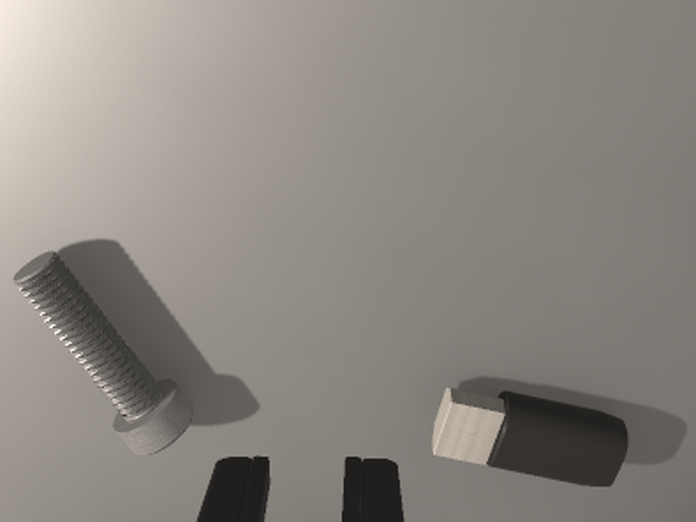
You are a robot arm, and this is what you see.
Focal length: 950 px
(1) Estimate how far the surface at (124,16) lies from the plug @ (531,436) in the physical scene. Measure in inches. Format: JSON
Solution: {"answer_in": 5.4}
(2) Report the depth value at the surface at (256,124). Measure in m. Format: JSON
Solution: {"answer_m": 0.213}
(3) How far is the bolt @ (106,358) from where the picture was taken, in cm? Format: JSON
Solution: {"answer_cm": 22.9}
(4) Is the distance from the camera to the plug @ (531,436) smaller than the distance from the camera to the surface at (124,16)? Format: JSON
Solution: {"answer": false}
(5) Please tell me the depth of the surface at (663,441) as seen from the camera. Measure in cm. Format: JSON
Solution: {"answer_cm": 25.1}
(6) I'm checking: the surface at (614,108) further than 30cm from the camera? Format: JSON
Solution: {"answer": false}
